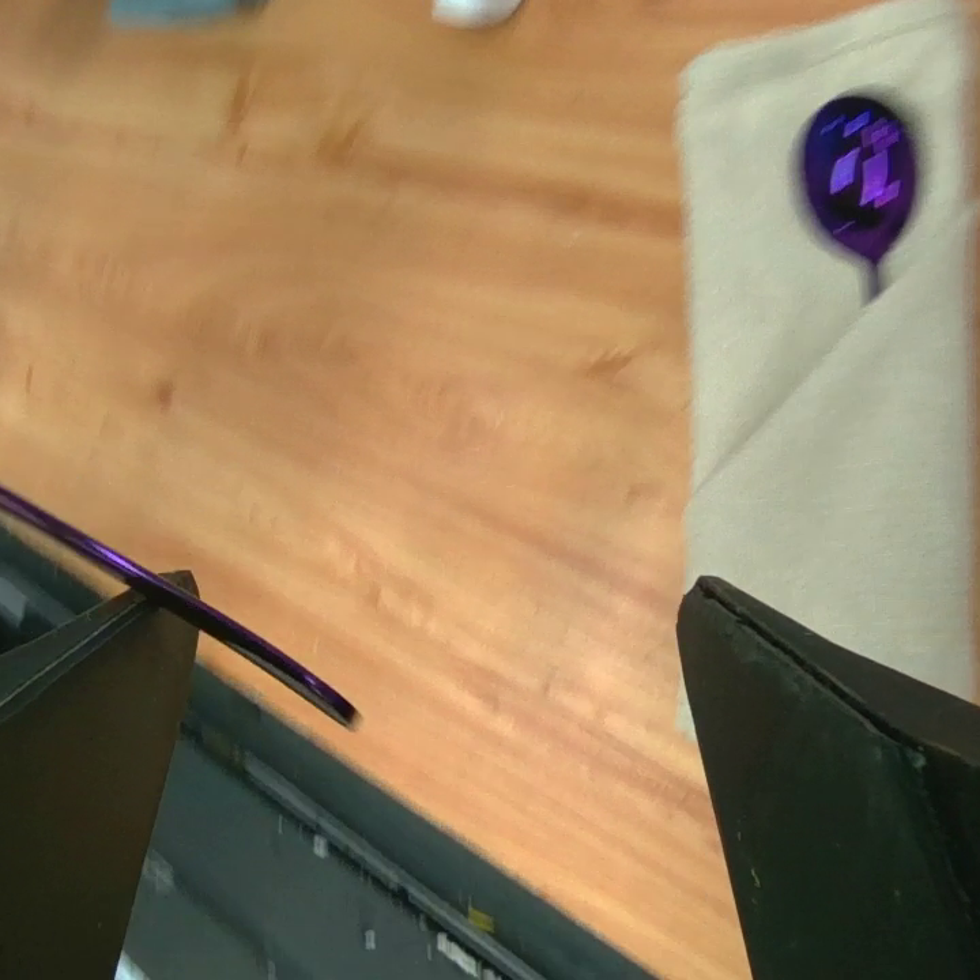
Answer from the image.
How far forward must the end effector still travel before its fingertips draw even with the purple spoon at [860, 161]?
[A] 2.7 cm [B] 5.1 cm [C] 18.2 cm [D] 9.7 cm
[C] 18.2 cm
Does the end effector need a leftward or rightward shift to align with the grey cloth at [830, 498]?
[A] right [B] left
[A] right
Robot self-check: advance 20 cm in gripper direction; still short of the grey cloth?
[A] No [B] Yes
[A] No
sideways offset the purple spoon at [860, 161] vs gripper
[A] right 14.0 cm [B] left 14.0 cm
[A] right 14.0 cm
